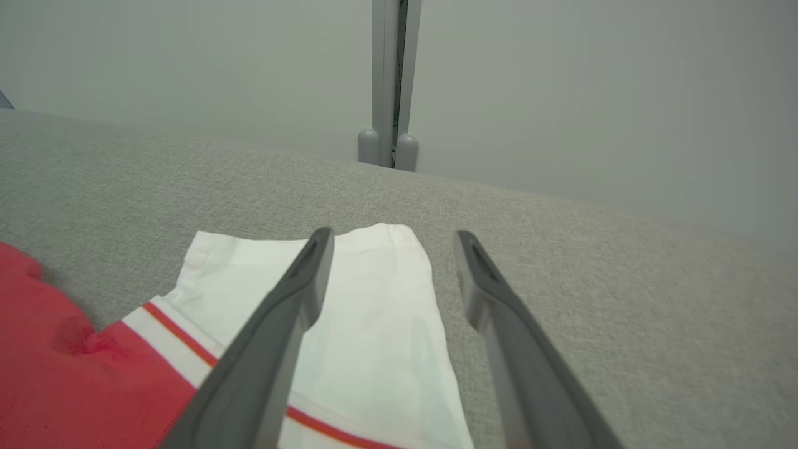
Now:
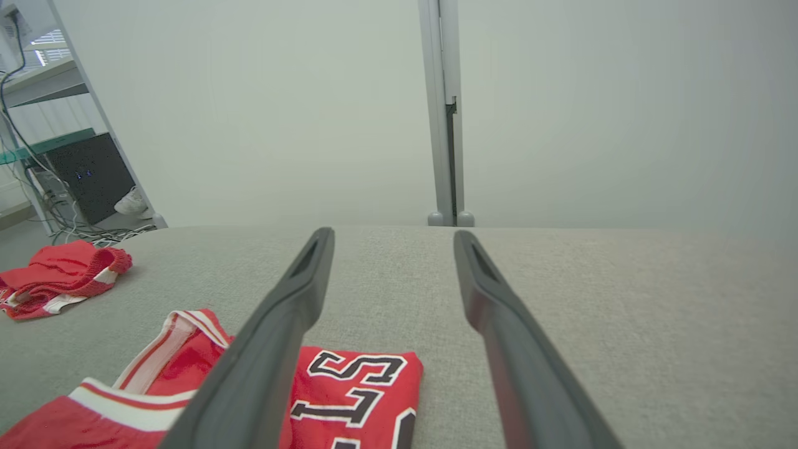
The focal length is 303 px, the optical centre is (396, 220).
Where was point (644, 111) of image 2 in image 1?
[681, 33]
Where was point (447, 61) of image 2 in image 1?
out of view
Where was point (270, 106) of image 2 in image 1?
out of view
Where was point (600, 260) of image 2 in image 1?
[592, 283]
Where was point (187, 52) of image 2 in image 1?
out of view
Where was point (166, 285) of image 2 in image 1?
out of view
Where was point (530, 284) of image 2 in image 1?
[468, 332]
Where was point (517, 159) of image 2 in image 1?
[489, 68]
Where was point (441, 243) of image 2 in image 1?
[334, 202]
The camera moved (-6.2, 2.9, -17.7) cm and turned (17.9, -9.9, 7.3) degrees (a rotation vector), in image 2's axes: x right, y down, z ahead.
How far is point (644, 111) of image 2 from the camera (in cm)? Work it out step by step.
In image 1: (681, 33)
Lens distortion: too large to triangulate
Depth ≈ 51.1 cm
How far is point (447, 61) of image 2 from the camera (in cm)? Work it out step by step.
In image 1: out of view, so can't triangulate
Depth ≈ 56.9 cm
